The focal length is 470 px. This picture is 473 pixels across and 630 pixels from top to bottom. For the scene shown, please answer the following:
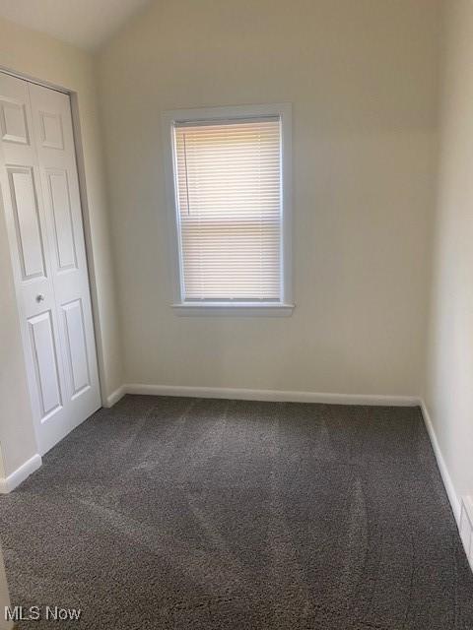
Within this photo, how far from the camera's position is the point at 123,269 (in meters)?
3.54

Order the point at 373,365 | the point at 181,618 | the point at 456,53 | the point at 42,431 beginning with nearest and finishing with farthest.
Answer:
1. the point at 181,618
2. the point at 456,53
3. the point at 42,431
4. the point at 373,365

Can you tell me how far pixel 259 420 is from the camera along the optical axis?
3.22 metres

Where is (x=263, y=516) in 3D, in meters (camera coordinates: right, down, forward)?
(0.13, 0.95, 2.23)

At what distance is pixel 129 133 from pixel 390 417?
2.65m

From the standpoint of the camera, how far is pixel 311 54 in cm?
296

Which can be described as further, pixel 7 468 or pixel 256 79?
pixel 256 79

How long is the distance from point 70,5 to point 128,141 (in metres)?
0.88

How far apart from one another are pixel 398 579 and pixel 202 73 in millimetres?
3042

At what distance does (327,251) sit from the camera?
10.5 feet

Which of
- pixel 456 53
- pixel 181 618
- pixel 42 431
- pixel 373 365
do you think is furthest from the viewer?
pixel 373 365

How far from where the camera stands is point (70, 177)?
3.04 meters

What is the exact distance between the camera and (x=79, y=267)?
3168 millimetres

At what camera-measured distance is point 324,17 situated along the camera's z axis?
2.90m

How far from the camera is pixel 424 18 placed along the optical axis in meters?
2.79

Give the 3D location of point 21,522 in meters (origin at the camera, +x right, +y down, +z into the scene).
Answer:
(-1.02, 0.99, 2.24)

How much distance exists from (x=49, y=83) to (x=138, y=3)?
80cm

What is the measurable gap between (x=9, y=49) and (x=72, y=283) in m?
1.34

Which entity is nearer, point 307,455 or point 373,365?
point 307,455

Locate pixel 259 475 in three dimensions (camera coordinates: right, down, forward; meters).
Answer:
(0.13, 0.88, 2.57)

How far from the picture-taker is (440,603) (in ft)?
5.67

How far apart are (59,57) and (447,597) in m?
3.36

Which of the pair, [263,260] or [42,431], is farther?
[263,260]
